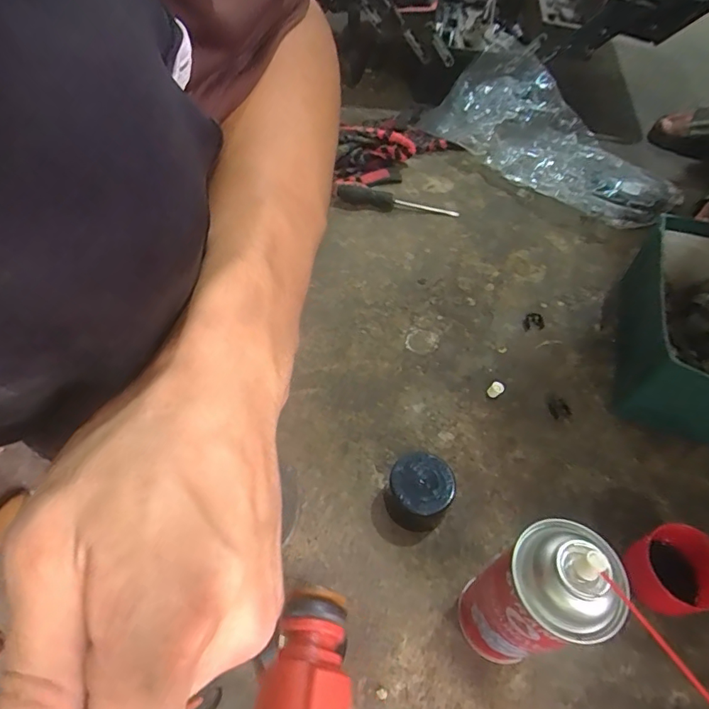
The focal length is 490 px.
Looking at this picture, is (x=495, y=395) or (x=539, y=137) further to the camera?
(x=539, y=137)

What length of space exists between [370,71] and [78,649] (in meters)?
1.026

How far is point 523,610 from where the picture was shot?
0.290m

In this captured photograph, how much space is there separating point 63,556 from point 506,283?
24.12 inches

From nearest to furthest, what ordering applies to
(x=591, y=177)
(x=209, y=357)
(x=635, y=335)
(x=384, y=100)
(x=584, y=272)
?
1. (x=209, y=357)
2. (x=635, y=335)
3. (x=584, y=272)
4. (x=591, y=177)
5. (x=384, y=100)

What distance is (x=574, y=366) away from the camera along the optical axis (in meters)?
0.570

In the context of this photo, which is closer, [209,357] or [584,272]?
[209,357]

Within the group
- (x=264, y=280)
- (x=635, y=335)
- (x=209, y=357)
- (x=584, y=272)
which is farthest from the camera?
(x=584, y=272)

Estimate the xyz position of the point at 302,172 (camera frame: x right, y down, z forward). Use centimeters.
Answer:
(-2.6, -9.0, 24.2)

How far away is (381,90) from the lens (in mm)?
964

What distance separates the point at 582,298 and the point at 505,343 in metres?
0.139

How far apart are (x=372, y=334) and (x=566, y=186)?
388mm

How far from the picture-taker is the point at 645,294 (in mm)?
609

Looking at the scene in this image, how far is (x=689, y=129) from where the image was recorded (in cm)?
81.0

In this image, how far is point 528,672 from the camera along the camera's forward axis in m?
0.397

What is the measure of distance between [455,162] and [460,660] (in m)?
0.718

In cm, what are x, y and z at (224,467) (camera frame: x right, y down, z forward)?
(-4.2, 3.6, 15.6)

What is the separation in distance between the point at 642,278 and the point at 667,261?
39 mm

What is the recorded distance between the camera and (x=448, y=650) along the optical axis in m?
0.407

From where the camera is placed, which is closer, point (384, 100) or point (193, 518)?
point (193, 518)

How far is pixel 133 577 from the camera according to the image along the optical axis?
0.407 feet

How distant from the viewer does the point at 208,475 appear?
15.0cm

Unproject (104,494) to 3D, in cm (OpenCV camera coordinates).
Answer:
(-6.9, 3.9, 13.4)
